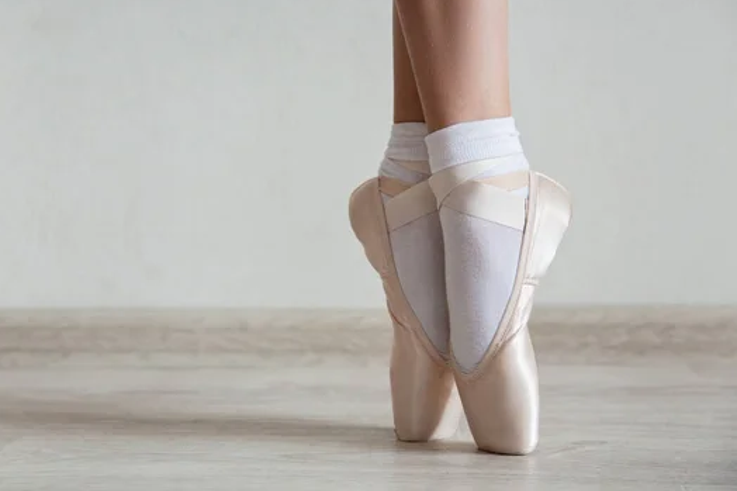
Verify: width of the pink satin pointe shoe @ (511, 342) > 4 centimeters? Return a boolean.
true
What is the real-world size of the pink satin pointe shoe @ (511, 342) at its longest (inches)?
8.9 inches
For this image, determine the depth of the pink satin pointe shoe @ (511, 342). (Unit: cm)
120.1 centimeters
